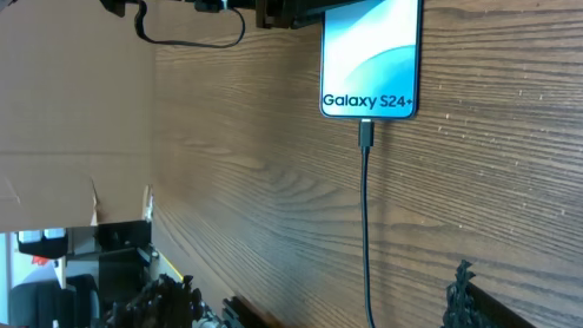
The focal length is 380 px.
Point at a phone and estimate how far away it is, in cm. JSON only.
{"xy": [373, 26], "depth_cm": 30.7}
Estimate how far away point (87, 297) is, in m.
2.984
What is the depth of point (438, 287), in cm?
29.1
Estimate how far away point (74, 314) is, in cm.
285.7
